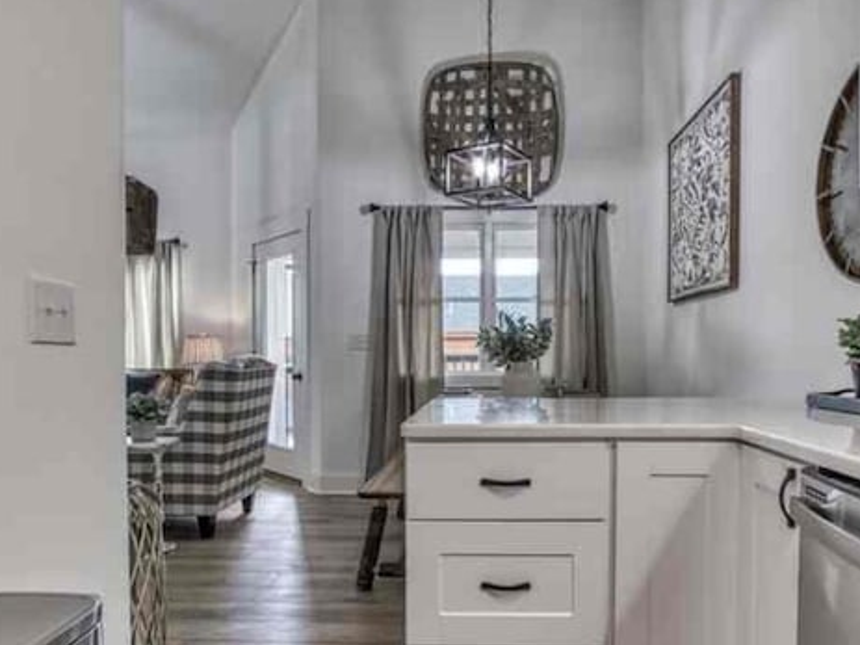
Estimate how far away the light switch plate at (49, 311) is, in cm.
139.5
